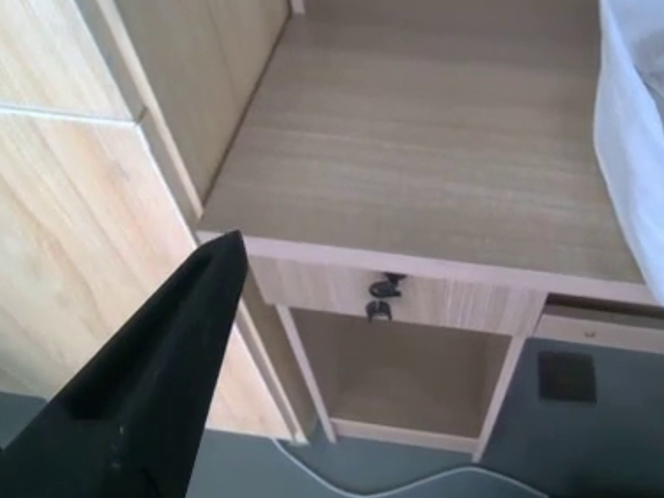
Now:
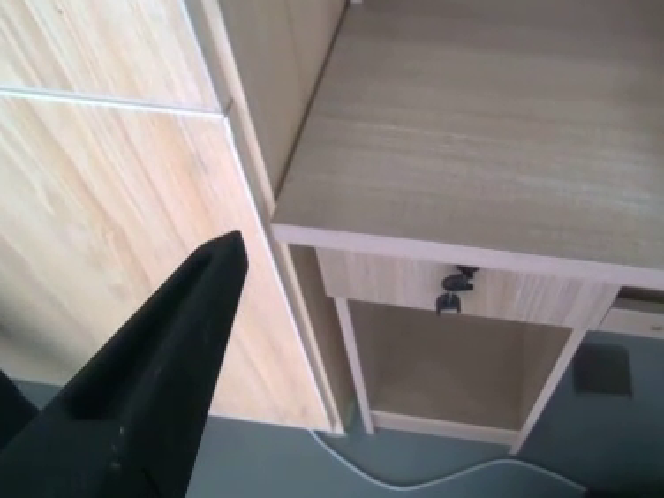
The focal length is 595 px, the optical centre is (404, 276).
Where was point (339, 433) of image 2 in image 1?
[302, 441]
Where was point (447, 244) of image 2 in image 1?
[370, 251]
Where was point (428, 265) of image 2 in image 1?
[356, 272]
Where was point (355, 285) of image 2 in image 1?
[290, 292]
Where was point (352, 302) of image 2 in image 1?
[293, 309]
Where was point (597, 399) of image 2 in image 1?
[562, 407]
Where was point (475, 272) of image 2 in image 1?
[402, 279]
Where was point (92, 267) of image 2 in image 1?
[32, 275]
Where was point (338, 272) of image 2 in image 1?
[272, 279]
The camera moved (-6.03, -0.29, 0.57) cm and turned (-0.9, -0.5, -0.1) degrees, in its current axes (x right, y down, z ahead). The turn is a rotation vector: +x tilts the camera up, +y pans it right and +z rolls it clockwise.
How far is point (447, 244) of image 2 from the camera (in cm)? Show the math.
Same point in image 1: (370, 251)
Lens distortion: small
Corrected for the turn = (370, 251) rotated by (0.9, 0.5, 0.1) degrees = (375, 242)
Shift in x = 375 - 447 = -72 px
Pixels from centre = 375 - 404 = -29 px
Depth = (focal length * move right - pixels from centre * move ahead) / shift = (595 * (-6.03) - (-29) * 0.57) / (-72) = (-3587.85 - (-16.53)) / (-72) = -3571.32 / (-72) = 49.6 cm
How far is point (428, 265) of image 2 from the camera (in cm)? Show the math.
Same point in image 1: (356, 272)
Lens distortion: small
Corrected for the turn = (356, 272) rotated by (0.9, 0.5, 0.1) degrees = (361, 263)
Shift in x = 361 - 428 = -67 px
Pixels from centre = 361 - 404 = -43 px
Depth = (focal length * move right - pixels from centre * move ahead) / shift = (595 * (-6.03) - (-43) * 0.57) / (-67) = (-3587.85 - (-24.51)) / (-67) = -3563.34 / (-67) = 53.2 cm
